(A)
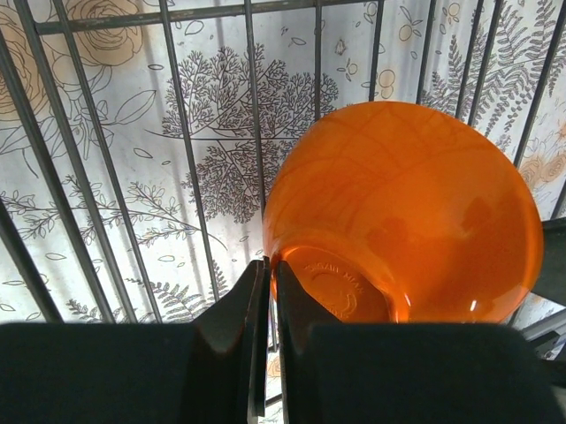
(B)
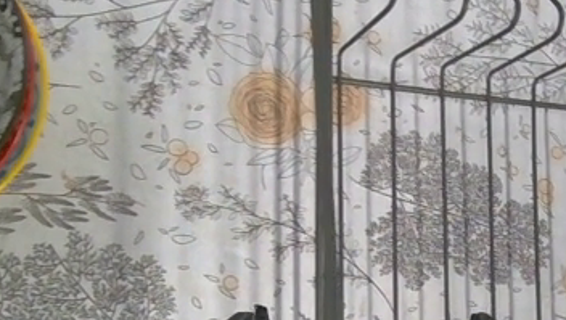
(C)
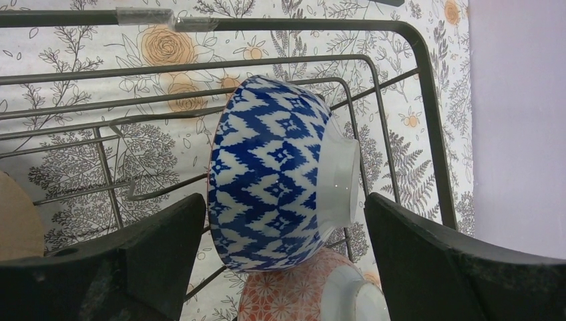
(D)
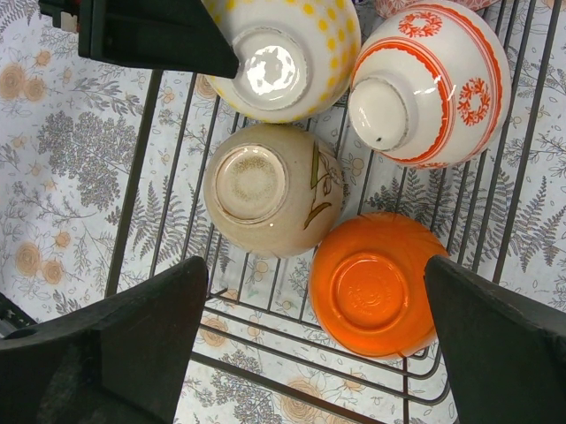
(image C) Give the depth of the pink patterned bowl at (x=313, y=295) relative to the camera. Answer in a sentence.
The pink patterned bowl at (x=313, y=295) has a depth from the camera of 0.163 meters.

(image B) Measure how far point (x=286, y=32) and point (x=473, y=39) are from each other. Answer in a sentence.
Point (x=286, y=32) and point (x=473, y=39) are 0.117 meters apart.

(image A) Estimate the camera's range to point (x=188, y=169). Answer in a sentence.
Looking through the camera, point (x=188, y=169) is about 0.181 meters away.

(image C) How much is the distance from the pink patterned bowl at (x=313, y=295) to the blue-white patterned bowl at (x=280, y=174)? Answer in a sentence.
The real-world distance between the pink patterned bowl at (x=313, y=295) and the blue-white patterned bowl at (x=280, y=174) is approximately 0.084 meters.

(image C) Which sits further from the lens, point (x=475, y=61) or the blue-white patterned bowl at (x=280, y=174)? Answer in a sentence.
Of the blue-white patterned bowl at (x=280, y=174) and point (x=475, y=61), the more remote from the camera is point (x=475, y=61).

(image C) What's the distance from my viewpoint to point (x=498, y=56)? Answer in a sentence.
The range from the camera to point (x=498, y=56) is 0.347 meters.

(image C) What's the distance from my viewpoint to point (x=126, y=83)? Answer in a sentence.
Measured from the camera, point (x=126, y=83) is 0.209 meters away.

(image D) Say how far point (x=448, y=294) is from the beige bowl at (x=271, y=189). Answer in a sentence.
The direct distance between point (x=448, y=294) and the beige bowl at (x=271, y=189) works out to 0.174 meters.

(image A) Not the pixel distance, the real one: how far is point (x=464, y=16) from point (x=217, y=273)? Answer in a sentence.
Taking depth into account, point (x=464, y=16) and point (x=217, y=273) are 0.202 meters apart.

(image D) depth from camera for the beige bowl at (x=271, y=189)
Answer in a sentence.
The beige bowl at (x=271, y=189) has a depth from the camera of 0.276 meters.

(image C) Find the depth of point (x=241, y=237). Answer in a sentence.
Point (x=241, y=237) has a depth from the camera of 0.124 meters.

